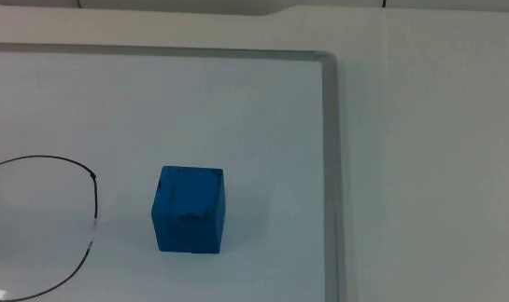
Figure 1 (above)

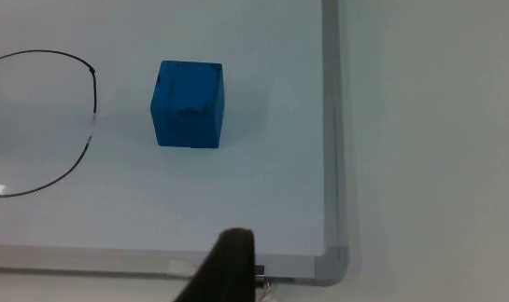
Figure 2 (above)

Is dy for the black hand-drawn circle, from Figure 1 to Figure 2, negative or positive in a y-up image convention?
Positive

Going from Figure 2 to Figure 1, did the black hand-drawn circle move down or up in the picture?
Down

